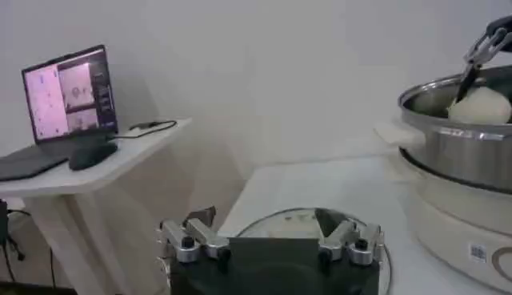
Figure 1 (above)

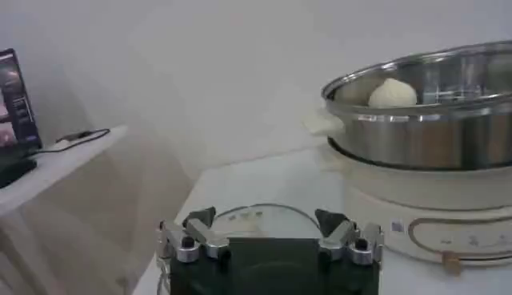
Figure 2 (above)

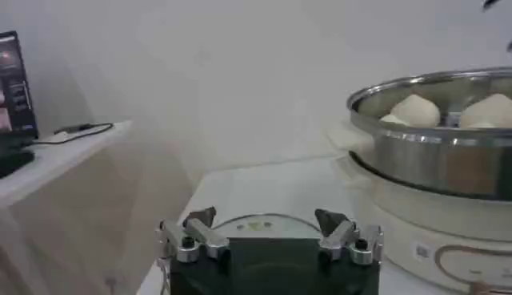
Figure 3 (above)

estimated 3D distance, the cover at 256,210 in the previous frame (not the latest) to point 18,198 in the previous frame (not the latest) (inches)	16
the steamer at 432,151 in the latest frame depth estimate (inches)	10
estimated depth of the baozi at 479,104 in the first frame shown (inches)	16
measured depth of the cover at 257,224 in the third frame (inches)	20
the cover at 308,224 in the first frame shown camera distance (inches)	20
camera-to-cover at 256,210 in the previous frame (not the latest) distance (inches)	22
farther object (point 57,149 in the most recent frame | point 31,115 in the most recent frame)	point 31,115 in the most recent frame
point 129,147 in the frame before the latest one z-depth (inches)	34
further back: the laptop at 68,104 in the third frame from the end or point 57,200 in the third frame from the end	point 57,200 in the third frame from the end
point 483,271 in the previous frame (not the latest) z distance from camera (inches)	12
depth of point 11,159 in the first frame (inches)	30
